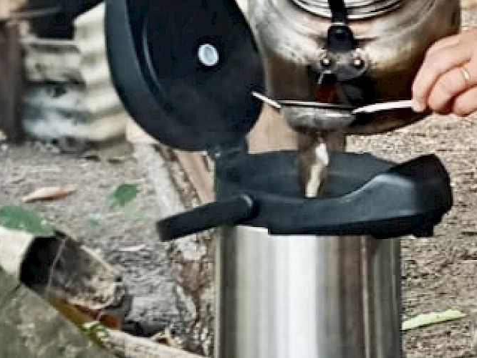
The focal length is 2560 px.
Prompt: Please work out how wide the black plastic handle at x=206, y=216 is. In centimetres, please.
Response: That'd be about 2.3 centimetres.

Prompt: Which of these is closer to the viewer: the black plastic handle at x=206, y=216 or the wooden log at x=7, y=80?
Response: the black plastic handle

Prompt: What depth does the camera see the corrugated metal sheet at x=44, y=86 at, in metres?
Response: I'd estimate 4.653 metres.

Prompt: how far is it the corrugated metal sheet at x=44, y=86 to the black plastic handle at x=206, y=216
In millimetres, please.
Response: I get 2254 millimetres.

